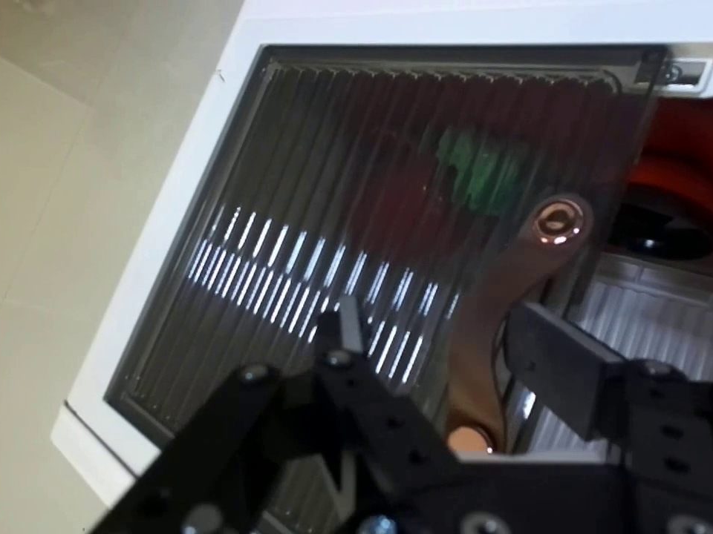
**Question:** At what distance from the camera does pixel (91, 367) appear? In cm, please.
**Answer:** 28.8 cm

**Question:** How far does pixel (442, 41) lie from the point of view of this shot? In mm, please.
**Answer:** 219 mm

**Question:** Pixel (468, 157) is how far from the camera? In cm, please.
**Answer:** 20.7 cm

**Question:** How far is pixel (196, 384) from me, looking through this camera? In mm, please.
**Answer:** 252 mm

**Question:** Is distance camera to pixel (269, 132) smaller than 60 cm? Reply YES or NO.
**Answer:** YES

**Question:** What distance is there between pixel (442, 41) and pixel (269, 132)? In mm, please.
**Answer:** 97 mm

